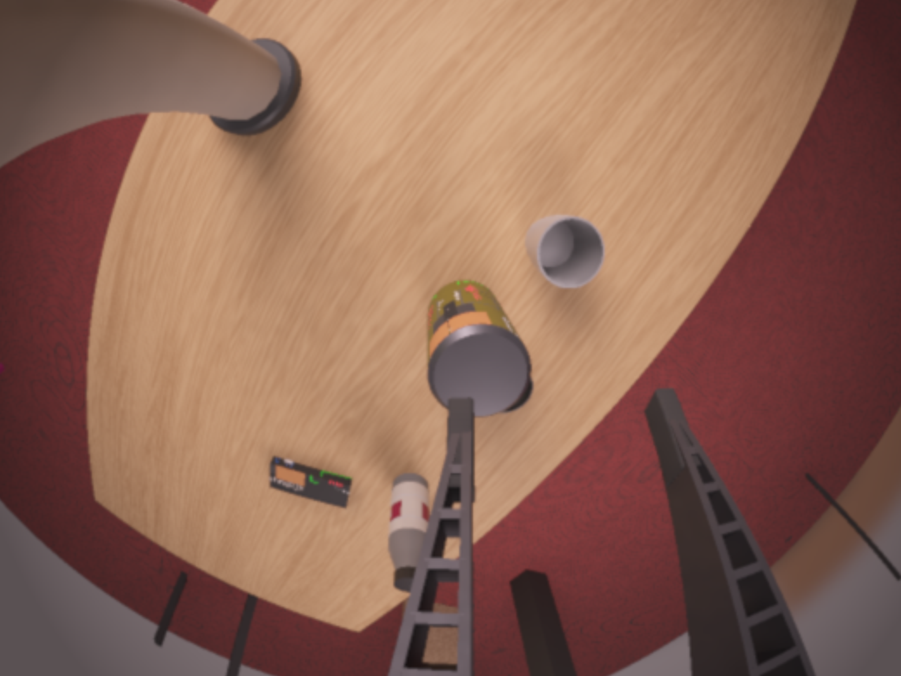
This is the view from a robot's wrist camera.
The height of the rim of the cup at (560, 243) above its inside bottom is 0.05 meters.
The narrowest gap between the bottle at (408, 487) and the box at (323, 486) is 0.05 meters.
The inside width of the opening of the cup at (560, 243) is 0.05 meters.
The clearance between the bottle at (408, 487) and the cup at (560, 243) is 0.26 meters.
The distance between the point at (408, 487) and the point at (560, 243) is 0.30 meters.
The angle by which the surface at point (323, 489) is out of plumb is 89 deg.
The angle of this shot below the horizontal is 68 deg.
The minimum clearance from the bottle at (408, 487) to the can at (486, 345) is 0.17 meters.
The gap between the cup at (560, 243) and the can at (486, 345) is 0.04 meters.
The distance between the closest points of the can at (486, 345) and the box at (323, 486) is 0.20 meters.
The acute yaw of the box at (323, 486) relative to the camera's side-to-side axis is 18 deg.
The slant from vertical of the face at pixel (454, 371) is 90 deg.
